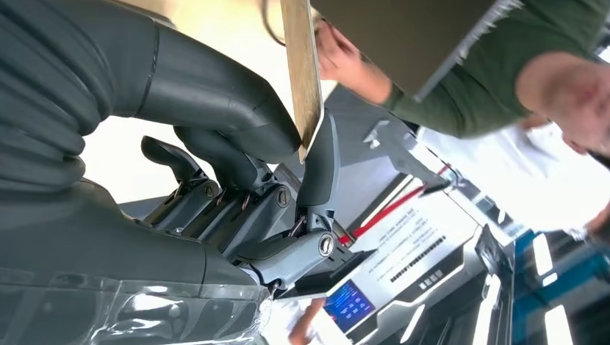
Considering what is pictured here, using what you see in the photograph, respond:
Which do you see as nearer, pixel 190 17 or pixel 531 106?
pixel 190 17

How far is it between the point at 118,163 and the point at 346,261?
1213 mm

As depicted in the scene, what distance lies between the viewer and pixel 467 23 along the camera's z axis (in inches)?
8.38

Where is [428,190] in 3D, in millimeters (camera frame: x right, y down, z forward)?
(1330, 194, 3397)

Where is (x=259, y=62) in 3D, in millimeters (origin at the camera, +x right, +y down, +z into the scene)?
(-61, -146, 422)

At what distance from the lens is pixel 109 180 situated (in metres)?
0.397

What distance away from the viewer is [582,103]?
589 mm

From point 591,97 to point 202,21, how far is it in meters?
0.678

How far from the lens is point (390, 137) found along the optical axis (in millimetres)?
3646

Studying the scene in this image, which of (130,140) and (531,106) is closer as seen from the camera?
(130,140)

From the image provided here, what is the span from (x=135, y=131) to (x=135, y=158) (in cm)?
4.7

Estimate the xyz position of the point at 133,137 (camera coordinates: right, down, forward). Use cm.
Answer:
(-20.4, -4.1, 37.3)

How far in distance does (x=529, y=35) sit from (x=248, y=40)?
24.14 inches

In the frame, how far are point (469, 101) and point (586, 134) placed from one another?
21.9 centimetres

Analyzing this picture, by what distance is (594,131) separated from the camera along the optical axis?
581mm

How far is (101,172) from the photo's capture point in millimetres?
380

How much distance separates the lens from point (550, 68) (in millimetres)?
642

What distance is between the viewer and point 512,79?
2.254 feet

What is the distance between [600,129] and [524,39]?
0.761ft

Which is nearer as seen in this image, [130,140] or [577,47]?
[130,140]

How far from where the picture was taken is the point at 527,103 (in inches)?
27.01
